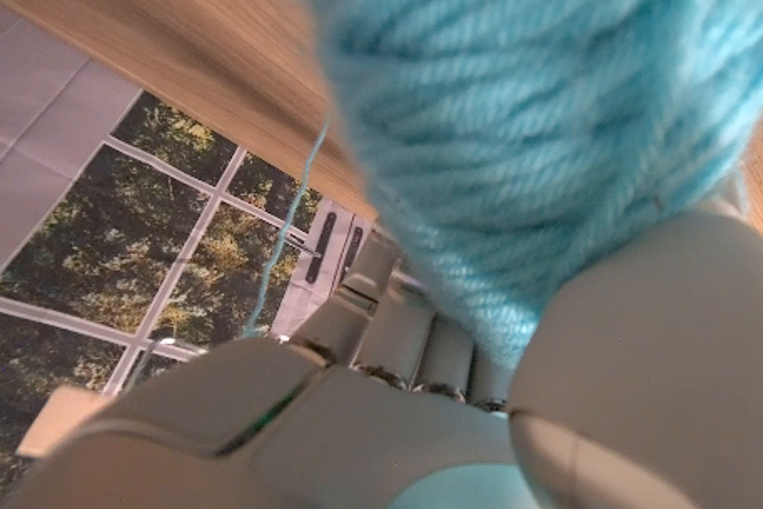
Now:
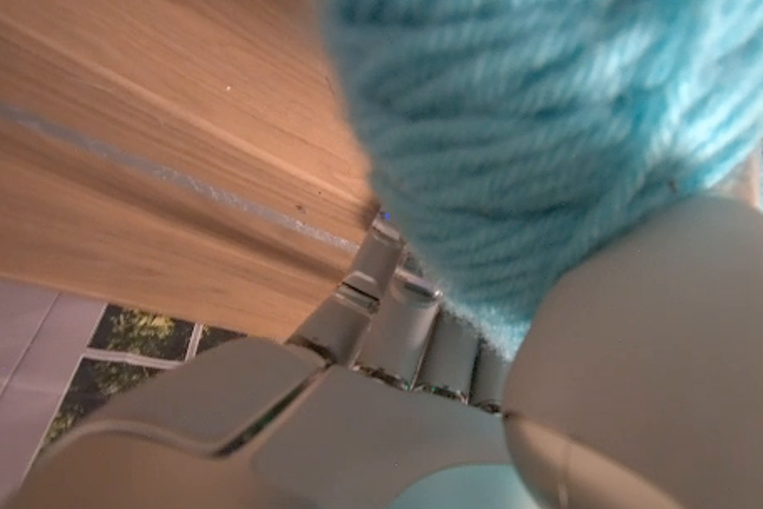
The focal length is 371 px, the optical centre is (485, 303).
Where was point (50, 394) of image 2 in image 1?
[60, 175]
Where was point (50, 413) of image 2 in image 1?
[55, 196]
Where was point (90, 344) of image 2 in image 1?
[115, 132]
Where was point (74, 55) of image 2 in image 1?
out of view
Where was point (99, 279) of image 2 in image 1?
[129, 52]
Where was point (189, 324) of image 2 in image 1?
[231, 144]
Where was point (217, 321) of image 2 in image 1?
[262, 151]
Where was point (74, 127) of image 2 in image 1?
out of view
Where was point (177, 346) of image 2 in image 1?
[212, 168]
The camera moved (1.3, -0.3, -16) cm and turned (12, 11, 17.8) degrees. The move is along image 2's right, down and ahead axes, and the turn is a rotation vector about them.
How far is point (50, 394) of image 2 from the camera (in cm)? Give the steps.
Same point in image 1: (60, 175)
Lens distortion: small, but non-square pixels can throw off triangulation
Estimated depth ≈ 46.7 cm
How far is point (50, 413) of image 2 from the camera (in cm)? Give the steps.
Same point in image 1: (55, 196)
Lens distortion: small, but non-square pixels can throw off triangulation
Estimated depth ≈ 45.7 cm
